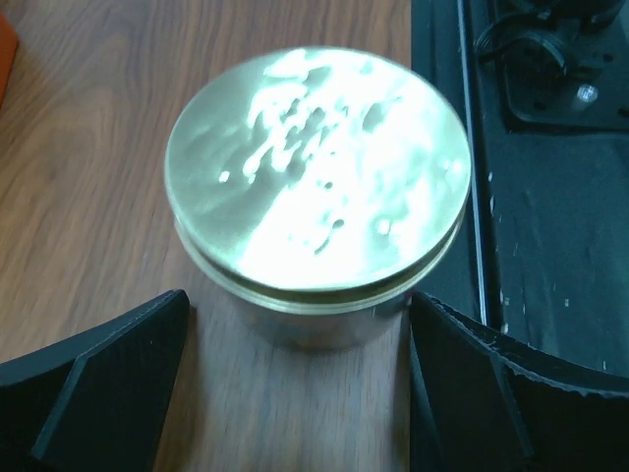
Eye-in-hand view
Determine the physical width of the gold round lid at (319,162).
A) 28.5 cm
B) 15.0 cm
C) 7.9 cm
C
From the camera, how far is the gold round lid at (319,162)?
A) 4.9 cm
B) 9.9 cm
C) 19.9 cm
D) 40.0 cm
B
